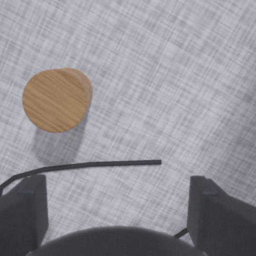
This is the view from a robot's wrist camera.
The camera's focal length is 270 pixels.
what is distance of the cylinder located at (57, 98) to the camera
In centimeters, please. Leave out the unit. 16.0
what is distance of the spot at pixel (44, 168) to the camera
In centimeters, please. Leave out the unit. 22.9
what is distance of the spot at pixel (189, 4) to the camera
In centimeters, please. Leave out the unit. 21.0
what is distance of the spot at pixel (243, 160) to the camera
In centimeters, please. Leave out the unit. 24.3
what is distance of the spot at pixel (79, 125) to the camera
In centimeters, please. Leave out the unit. 22.6
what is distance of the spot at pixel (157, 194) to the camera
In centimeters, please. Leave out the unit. 24.5
